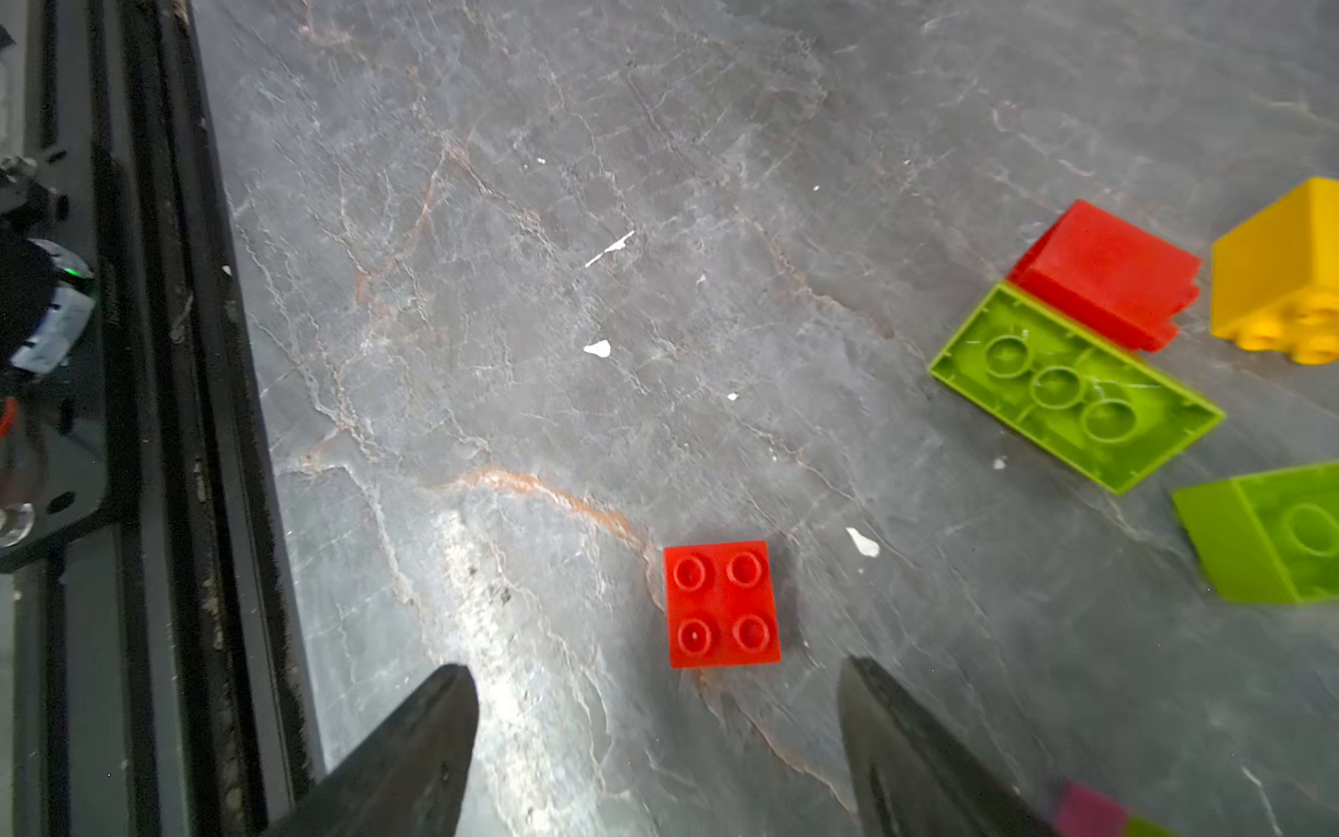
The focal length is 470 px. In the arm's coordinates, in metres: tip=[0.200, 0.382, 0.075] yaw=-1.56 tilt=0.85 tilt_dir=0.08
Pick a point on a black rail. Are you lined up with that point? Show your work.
Black rail: at (145, 435)
Going straight down, the gripper lands at: (670, 664)
Offset right in the image ≈ -0.215 m
Offset up in the image ≈ 0.075 m
Image right, in the arm's axes = (cos(yaw), sin(yaw)) = (cos(-1.56), sin(-1.56)) = (0.011, -1.000)
Image up, in the arm's axes = (-sin(yaw), cos(yaw)) = (1.000, 0.011)
Move = offset right × image right + offset up × image up = -0.215 × (0.011, -1.000) + 0.075 × (1.000, 0.011) = (0.073, 0.216) m
Target = tip + move = (0.200, 0.382) + (0.073, 0.216) = (0.273, 0.598) m
Length of the move = √(0.073² + 0.216²) = 0.228 m
Lined up (within 0.02 m)? 0.228 ≥ 0.02, so no
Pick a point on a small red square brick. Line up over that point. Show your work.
Small red square brick: at (722, 602)
Going straight down, the gripper lands at: (670, 664)
Offset right in the image ≈ 0.015 m
Offset up in the image ≈ 0.016 m
Image right, in the arm's axes = (cos(yaw), sin(yaw)) = (cos(-1.56), sin(-1.56)) = (0.011, -1.000)
Image up, in the arm's axes = (-sin(yaw), cos(yaw)) = (1.000, 0.011)
Move = offset right × image right + offset up × image up = 0.015 × (0.011, -1.000) + 0.016 × (1.000, 0.011) = (0.016, -0.015) m
Target = tip + move = (0.200, 0.382) + (0.016, -0.015) = (0.216, 0.367) m
Length of the move = √(0.016² + (-0.015)²) = 0.022 m
Lined up before moving (within 0.02 m)? 0.022 ≥ 0.02, so no
